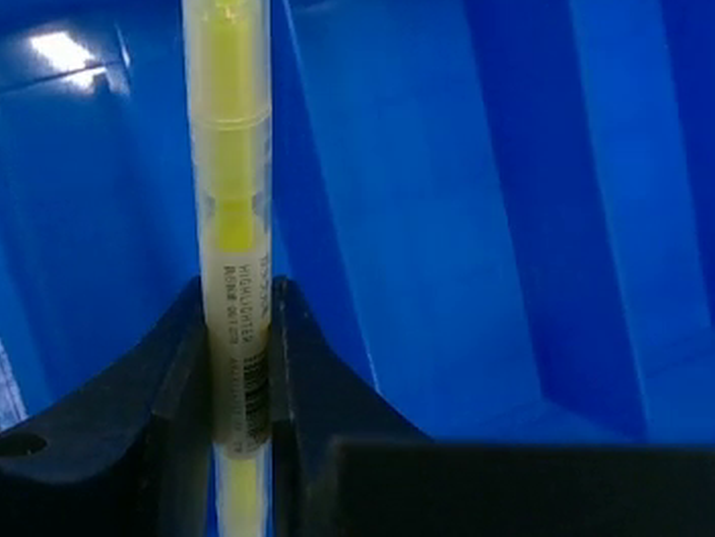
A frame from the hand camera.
Is the spot at pixel x=330, y=55 nearer to the camera than the spot at pixel x=224, y=363, or the other way round? Use a full sentence. Answer: In the depth comparison of the spot at pixel x=224, y=363 and the spot at pixel x=330, y=55, the closer one is the spot at pixel x=224, y=363.
Is the spot at pixel x=594, y=29 nearer to the camera than the spot at pixel x=508, y=31, or the other way round? Use a full sentence. Answer: In the depth comparison of the spot at pixel x=508, y=31 and the spot at pixel x=594, y=29, the closer one is the spot at pixel x=508, y=31.
Is the spot at pixel x=382, y=92 nearer to the camera than the spot at pixel x=224, y=35, or the other way round? Use a full sentence. Answer: In the depth comparison of the spot at pixel x=224, y=35 and the spot at pixel x=382, y=92, the closer one is the spot at pixel x=224, y=35.
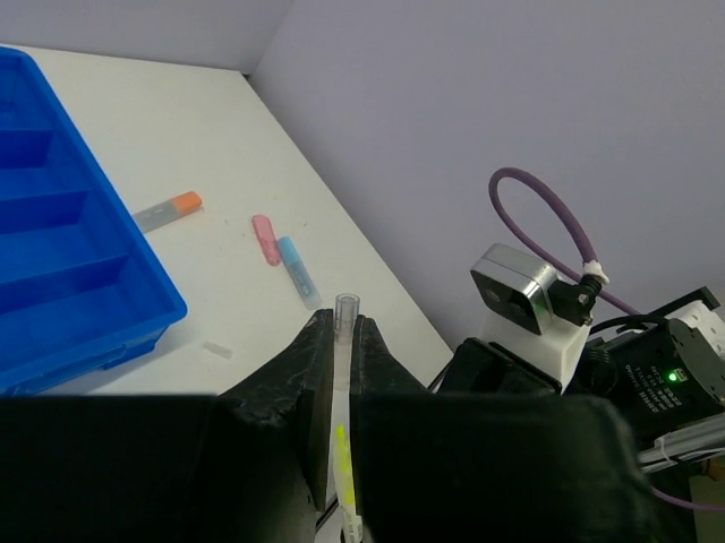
Is the spot at pixel x=496, y=163 nearer to the camera than the spot at pixel x=587, y=29, or the other way round? Use a full sentence. Answer: In the depth comparison of the spot at pixel x=587, y=29 and the spot at pixel x=496, y=163, the closer one is the spot at pixel x=587, y=29.
Is the spot at pixel x=332, y=87 nearer to the camera than the spot at pixel x=177, y=98, or the other way round? Use a full sentence. Answer: In the depth comparison of the spot at pixel x=177, y=98 and the spot at pixel x=332, y=87, the closer one is the spot at pixel x=177, y=98.
Is the spot at pixel x=656, y=241 nearer to the camera than the spot at pixel x=349, y=173, or the other way round? Use a full sentence. Answer: In the depth comparison of the spot at pixel x=349, y=173 and the spot at pixel x=656, y=241, the closer one is the spot at pixel x=656, y=241.
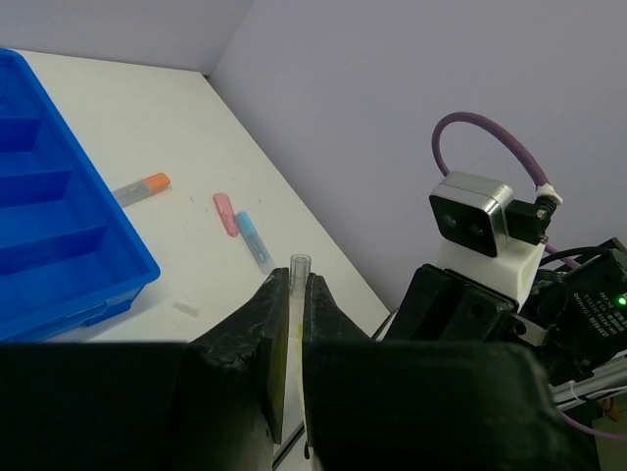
Is the spot at pixel x=612, y=263 nearer to the camera than the spot at pixel x=463, y=29, or the other way round? Use a full sentence. Answer: In the depth comparison of the spot at pixel x=463, y=29 and the spot at pixel x=612, y=263, the closer one is the spot at pixel x=612, y=263.
Is the spot at pixel x=130, y=178 nearer to the camera than the spot at pixel x=117, y=81, or the other way round? Use a full sentence. Answer: In the depth comparison of the spot at pixel x=117, y=81 and the spot at pixel x=130, y=178, the closer one is the spot at pixel x=130, y=178.
Is the spot at pixel x=62, y=248 nearer to the camera than the spot at pixel x=152, y=15, or the other way round? Use a full sentence. Answer: In the depth comparison of the spot at pixel x=152, y=15 and the spot at pixel x=62, y=248, the closer one is the spot at pixel x=62, y=248.
